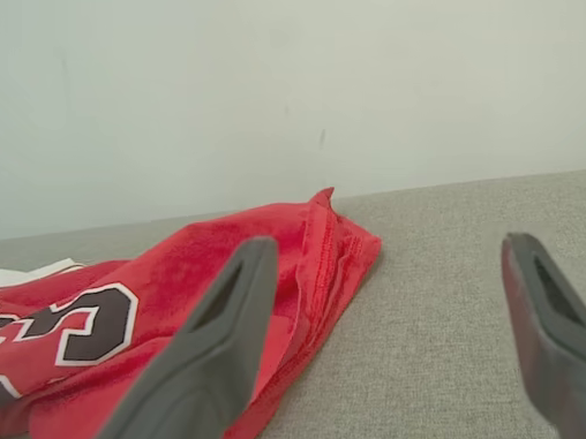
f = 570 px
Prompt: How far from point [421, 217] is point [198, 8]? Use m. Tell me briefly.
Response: Roughly 0.364 m in a straight line.

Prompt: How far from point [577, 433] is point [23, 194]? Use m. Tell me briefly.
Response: Roughly 0.802 m in a straight line.

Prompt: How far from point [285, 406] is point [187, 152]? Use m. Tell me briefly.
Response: Roughly 0.481 m in a straight line.

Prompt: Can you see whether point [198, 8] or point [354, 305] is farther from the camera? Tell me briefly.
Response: point [198, 8]

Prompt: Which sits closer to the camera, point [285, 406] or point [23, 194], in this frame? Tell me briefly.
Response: That would be point [285, 406].

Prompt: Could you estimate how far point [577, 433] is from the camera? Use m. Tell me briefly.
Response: It's 0.070 m away.

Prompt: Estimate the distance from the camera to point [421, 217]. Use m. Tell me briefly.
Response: About 0.405 m.

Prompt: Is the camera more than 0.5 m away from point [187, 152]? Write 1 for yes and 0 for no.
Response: 1

